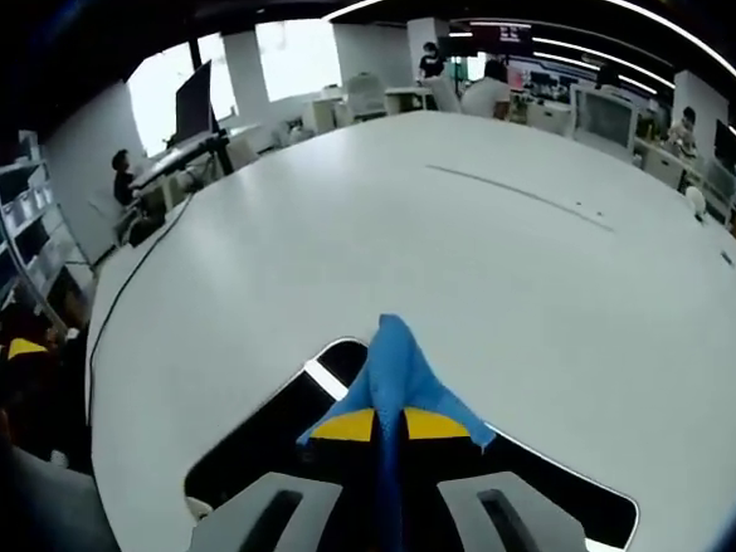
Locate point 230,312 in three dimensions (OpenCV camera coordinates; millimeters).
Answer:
(-117, 30, 204)

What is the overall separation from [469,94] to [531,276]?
1917 millimetres

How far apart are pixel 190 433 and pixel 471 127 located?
816 mm

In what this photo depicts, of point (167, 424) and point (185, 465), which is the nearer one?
point (185, 465)

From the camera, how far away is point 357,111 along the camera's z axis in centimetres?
278.1

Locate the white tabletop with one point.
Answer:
(461, 235)

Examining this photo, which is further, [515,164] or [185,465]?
[515,164]

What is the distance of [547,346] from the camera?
140 mm

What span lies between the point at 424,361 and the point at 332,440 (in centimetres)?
6.4

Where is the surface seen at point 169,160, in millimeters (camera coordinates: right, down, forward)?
(-577, -346, 561)

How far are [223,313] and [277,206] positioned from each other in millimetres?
189

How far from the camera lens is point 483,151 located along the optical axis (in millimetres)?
436

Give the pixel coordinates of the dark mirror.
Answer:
[259, 443]

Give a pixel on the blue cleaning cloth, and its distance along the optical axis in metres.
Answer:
(394, 367), 0.116 metres

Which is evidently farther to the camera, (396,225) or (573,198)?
(573,198)

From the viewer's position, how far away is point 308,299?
202mm

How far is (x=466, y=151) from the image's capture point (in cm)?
43.8

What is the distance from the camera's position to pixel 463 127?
0.62m

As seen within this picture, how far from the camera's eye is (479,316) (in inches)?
6.59

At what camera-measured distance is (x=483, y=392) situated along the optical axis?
0.419 feet
